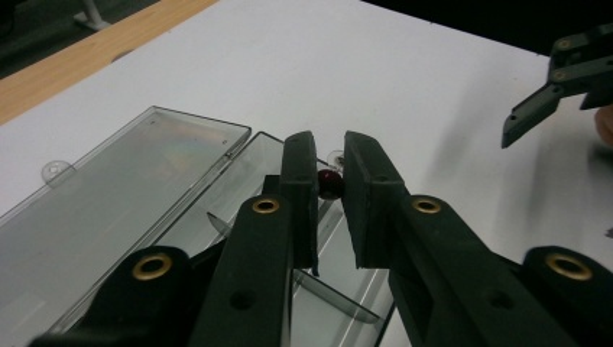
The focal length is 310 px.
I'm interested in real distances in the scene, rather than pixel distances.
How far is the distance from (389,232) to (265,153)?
157mm

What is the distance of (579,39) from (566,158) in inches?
4.55

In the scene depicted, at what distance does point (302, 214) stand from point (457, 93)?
29.3cm

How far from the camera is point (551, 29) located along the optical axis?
0.46 m

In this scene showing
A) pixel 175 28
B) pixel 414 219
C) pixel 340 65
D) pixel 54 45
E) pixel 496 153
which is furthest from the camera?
pixel 54 45

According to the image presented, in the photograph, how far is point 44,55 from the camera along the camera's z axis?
1442 millimetres

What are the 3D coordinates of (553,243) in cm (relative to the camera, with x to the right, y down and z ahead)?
(18.0, 5.1, 22.8)

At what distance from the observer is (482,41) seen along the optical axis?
372 millimetres

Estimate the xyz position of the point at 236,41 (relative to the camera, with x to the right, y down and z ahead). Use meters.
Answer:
(-0.081, -0.153, 0.360)

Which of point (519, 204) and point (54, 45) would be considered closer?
point (519, 204)

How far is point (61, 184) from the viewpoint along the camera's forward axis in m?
0.24

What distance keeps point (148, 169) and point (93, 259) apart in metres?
0.07

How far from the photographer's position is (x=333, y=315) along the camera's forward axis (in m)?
0.19

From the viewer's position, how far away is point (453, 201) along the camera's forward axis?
242mm

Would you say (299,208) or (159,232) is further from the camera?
(159,232)

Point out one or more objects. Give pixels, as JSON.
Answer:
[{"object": "clear compartment box", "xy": [145, 188]}]

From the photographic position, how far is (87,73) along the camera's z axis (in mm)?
345

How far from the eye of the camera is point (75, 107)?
0.941 feet
